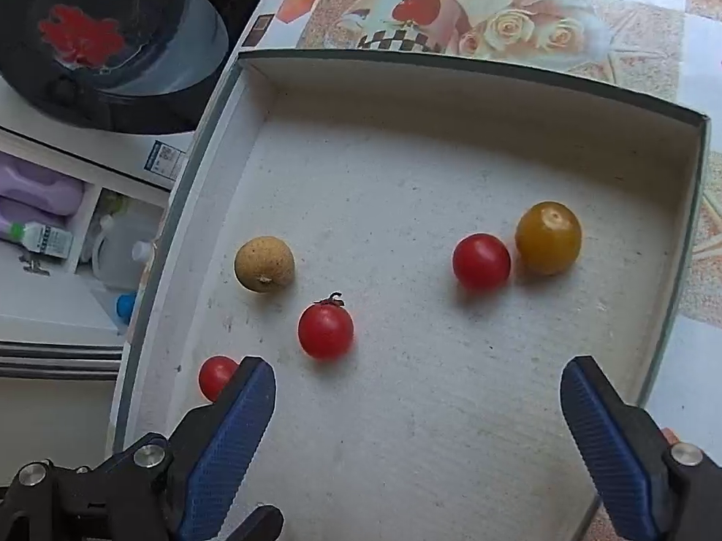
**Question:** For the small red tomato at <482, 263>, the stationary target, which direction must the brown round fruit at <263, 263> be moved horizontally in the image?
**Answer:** right

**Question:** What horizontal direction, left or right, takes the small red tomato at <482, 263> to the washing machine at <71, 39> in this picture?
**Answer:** left

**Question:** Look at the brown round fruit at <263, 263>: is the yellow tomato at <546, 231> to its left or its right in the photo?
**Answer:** right

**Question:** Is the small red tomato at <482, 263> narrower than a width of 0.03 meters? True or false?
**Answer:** True.

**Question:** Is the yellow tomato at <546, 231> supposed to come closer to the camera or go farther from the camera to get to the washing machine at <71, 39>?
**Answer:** farther

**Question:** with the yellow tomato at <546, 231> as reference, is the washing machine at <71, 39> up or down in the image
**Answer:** up

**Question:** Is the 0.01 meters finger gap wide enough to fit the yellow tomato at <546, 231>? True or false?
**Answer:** False.

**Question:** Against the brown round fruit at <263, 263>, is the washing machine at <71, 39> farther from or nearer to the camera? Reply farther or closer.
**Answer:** farther

